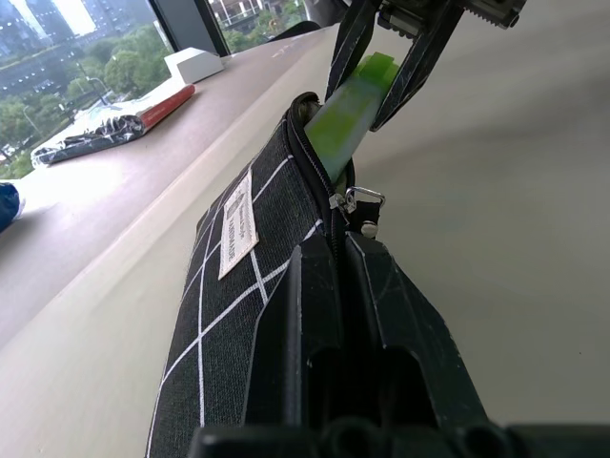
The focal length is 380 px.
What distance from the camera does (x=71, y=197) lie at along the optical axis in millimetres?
434

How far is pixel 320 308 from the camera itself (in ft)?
0.215

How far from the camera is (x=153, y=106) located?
530 mm

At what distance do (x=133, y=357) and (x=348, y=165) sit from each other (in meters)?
0.149

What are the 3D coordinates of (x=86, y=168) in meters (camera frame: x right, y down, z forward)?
(-0.301, -0.079, 0.508)

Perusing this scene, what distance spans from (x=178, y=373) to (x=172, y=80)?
2.094 feet

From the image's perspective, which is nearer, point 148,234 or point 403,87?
point 403,87

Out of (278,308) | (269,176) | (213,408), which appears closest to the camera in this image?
(278,308)

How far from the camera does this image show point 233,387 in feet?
0.364

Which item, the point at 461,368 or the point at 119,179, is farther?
the point at 119,179

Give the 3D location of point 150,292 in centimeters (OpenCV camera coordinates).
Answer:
(-9.8, 4.1, 23.4)

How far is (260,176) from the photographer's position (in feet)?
0.530

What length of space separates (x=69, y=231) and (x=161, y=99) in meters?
0.273

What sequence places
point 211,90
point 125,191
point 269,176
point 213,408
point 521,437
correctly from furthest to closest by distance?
point 211,90, point 125,191, point 269,176, point 213,408, point 521,437

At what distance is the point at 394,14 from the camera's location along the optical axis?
7.78 inches

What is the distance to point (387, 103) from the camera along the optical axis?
0.186 meters

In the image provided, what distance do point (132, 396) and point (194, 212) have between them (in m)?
0.148

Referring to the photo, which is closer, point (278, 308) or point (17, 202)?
point (278, 308)

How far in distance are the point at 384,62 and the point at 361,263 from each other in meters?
0.160

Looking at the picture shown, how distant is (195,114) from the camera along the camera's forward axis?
49.7 cm

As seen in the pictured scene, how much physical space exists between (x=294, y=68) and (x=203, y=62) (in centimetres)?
18.5

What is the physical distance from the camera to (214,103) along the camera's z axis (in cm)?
50.4

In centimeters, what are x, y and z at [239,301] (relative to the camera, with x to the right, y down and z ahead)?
(-2.3, 2.6, 12.9)
